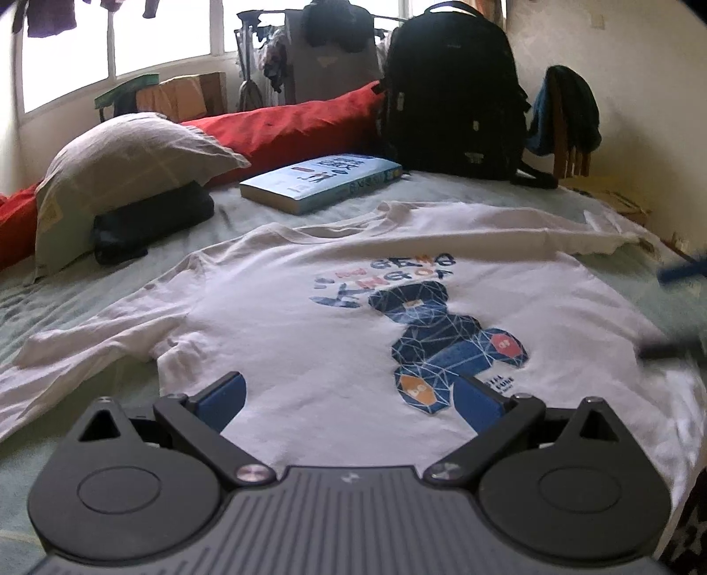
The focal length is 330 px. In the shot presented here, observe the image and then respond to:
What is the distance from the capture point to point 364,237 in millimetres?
353

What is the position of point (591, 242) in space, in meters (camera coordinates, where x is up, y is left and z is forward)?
(0.075, -0.325, 0.352)

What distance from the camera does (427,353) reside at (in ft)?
0.74

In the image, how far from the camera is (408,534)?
1.71 inches

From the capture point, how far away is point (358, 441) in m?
0.17

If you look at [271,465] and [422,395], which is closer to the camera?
[271,465]

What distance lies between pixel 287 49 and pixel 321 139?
112.2 cm

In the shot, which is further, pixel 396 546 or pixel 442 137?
pixel 442 137

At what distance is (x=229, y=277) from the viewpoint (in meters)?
0.32

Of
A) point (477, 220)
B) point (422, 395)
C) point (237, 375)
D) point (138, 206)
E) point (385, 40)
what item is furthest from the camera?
point (385, 40)

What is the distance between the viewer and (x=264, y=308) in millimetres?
272

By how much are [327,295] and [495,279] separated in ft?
0.53

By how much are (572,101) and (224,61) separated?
209.5cm

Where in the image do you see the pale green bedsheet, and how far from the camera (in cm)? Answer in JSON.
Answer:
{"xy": [89, 283], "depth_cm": 34.2}

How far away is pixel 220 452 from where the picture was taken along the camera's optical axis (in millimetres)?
66

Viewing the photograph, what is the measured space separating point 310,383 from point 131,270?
12.50 inches

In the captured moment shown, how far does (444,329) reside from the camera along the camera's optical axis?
0.24 metres

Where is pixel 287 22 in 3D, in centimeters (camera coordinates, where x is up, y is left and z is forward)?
(147.1, 33.4, 127.5)
